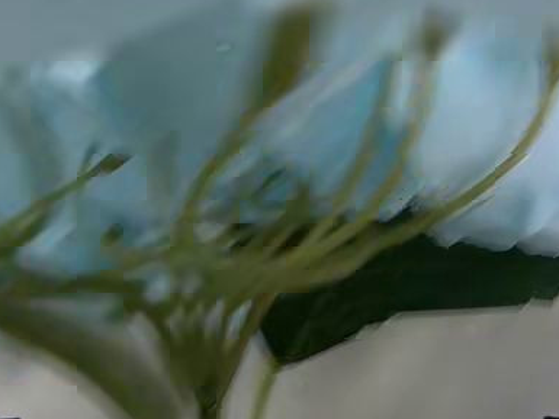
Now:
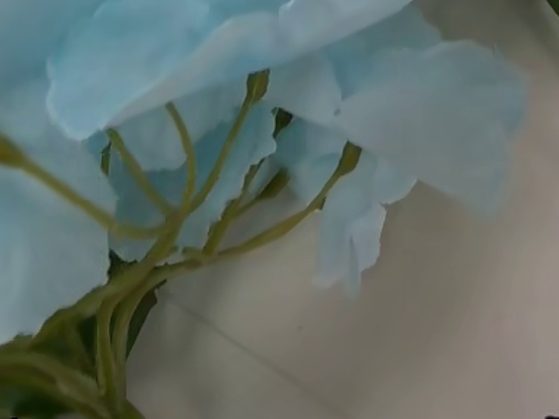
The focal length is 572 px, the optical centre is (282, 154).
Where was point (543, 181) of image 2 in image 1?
out of view
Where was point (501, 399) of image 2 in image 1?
out of view
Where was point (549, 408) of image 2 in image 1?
out of view
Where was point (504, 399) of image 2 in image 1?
out of view
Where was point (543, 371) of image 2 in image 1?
out of view
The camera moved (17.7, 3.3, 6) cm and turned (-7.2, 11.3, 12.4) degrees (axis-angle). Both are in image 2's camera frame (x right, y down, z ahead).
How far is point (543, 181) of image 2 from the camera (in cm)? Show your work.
In image 1: out of view, so can't triangulate
Estimated depth ≈ 18.5 cm
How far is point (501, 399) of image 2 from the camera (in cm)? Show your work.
In image 1: out of view, so can't triangulate
Estimated depth ≈ 16.9 cm
